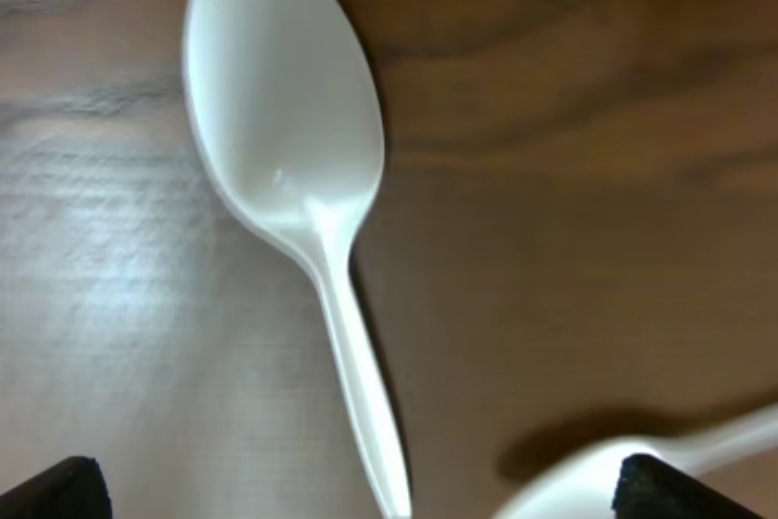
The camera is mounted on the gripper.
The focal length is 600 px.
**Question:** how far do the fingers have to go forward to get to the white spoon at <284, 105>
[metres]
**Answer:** 0.052 metres

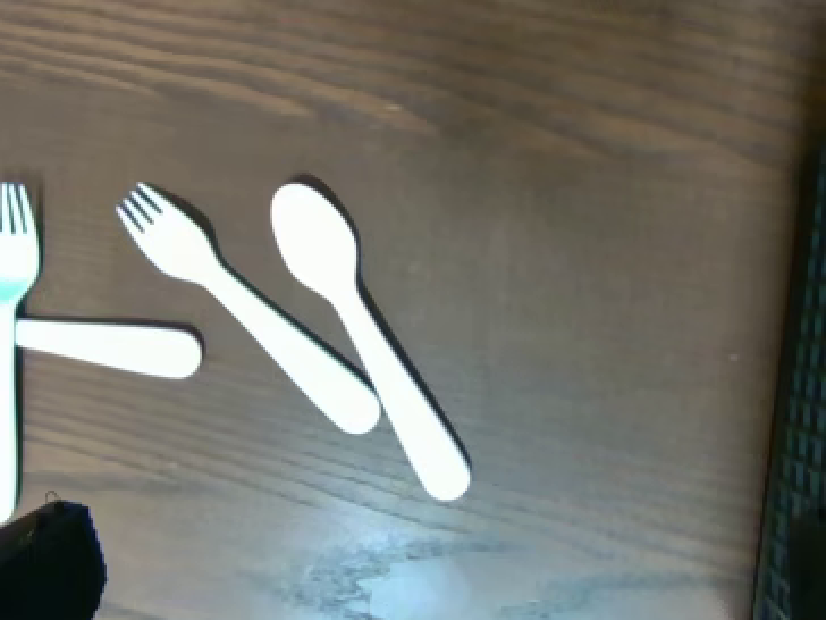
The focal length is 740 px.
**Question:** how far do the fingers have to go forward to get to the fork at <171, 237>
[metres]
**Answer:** 0.250 metres

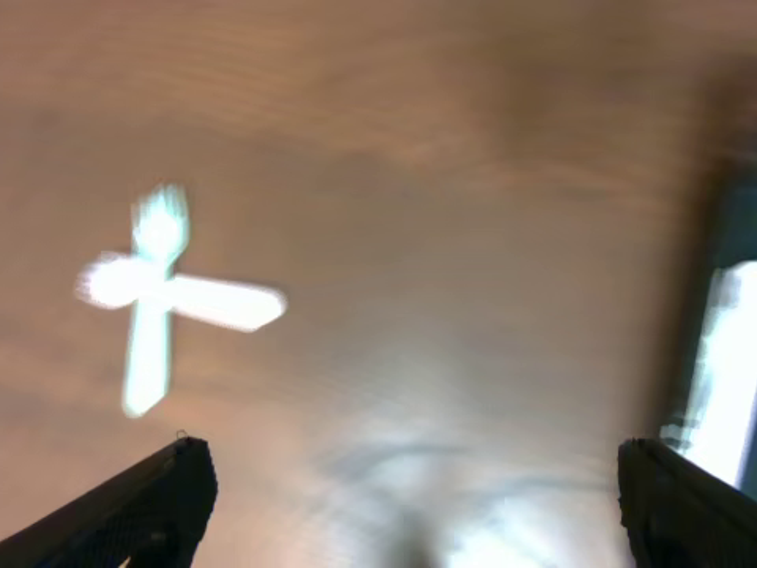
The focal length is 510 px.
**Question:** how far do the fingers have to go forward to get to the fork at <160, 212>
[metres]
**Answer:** 0.297 metres

